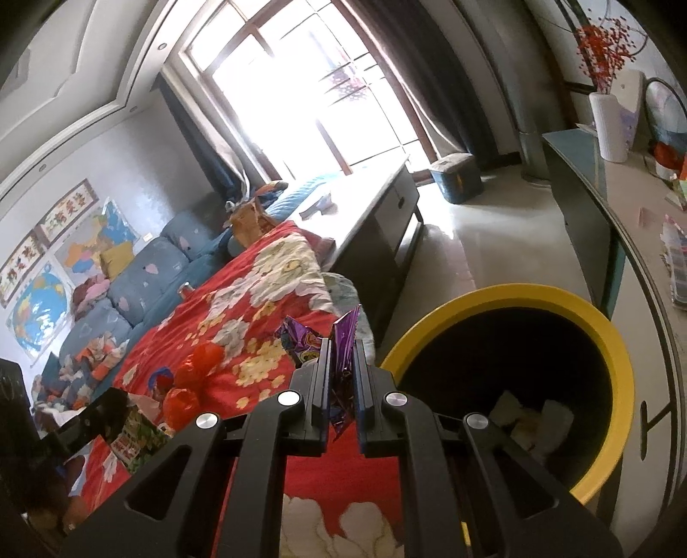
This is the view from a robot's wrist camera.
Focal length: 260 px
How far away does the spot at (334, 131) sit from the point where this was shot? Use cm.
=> 213.6 cm
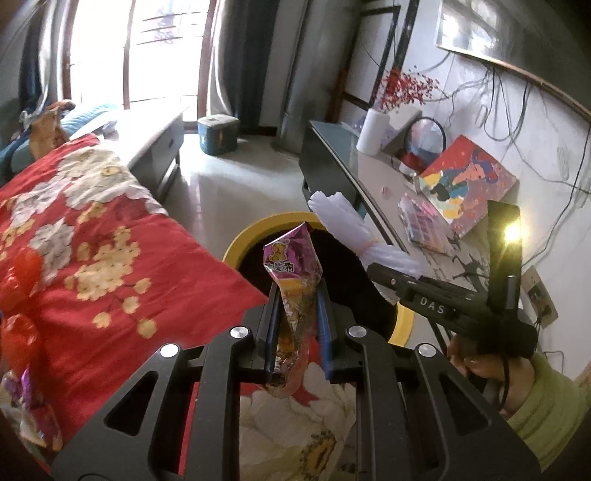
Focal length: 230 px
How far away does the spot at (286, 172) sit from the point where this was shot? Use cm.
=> 151.1 cm
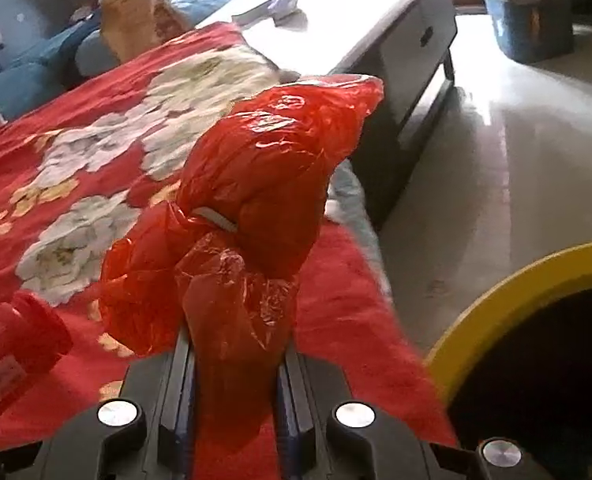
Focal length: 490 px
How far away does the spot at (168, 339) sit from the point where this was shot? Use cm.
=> 12.0 cm
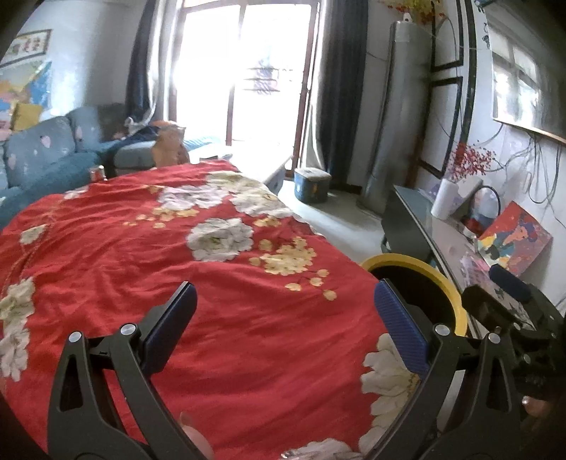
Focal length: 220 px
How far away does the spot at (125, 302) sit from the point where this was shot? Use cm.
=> 20.5 cm
